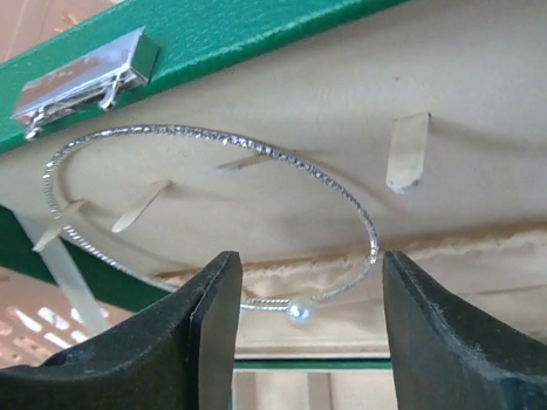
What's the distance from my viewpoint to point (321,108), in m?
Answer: 0.113 metres
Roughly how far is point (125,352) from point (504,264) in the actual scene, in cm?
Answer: 13.3 centimetres
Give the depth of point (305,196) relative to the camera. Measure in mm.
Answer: 151 millimetres
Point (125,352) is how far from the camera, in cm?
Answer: 7.8 centimetres
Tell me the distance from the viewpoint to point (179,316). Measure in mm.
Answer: 95 millimetres
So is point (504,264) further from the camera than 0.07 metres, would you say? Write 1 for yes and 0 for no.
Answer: 1
